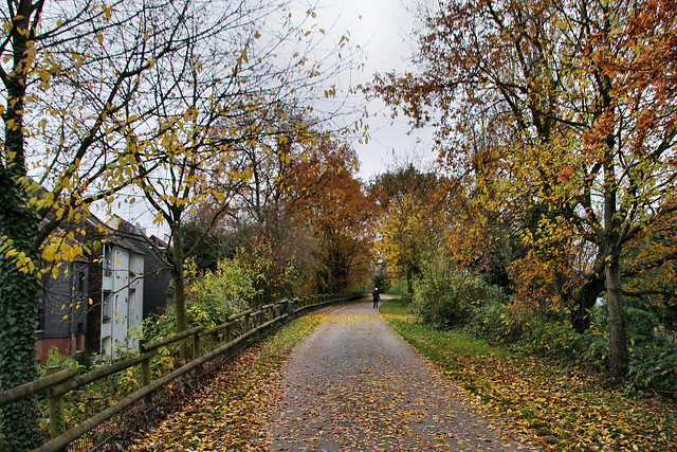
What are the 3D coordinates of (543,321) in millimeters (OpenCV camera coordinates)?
(5124, 2383, 10703)

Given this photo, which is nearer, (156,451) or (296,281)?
(156,451)

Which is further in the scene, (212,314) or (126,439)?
(212,314)

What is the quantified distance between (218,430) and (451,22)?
28.3ft

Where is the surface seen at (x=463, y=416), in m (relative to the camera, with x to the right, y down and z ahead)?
(1.70, 2.58, 5.79)

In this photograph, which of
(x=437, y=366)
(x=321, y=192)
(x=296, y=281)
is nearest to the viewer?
(x=437, y=366)

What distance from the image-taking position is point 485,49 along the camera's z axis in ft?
29.1

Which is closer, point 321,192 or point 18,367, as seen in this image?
point 18,367

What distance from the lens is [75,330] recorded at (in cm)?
2178

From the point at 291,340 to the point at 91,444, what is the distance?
9.31 metres

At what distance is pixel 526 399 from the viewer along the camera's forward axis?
646 centimetres

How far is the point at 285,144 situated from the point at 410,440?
13.5ft

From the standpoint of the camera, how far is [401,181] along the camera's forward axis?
125ft

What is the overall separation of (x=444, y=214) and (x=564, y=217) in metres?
2.28

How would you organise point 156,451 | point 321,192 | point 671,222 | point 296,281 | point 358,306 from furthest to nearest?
point 358,306
point 321,192
point 296,281
point 671,222
point 156,451

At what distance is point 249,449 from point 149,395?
1823 mm

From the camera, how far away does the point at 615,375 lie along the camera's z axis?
714 centimetres

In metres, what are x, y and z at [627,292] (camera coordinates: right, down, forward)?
(5.19, 1.19, 7.66)

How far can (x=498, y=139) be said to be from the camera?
12.4 metres

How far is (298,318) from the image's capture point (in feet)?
68.9

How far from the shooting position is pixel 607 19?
22.8 ft

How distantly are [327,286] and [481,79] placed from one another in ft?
96.0

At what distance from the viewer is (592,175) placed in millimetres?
5910
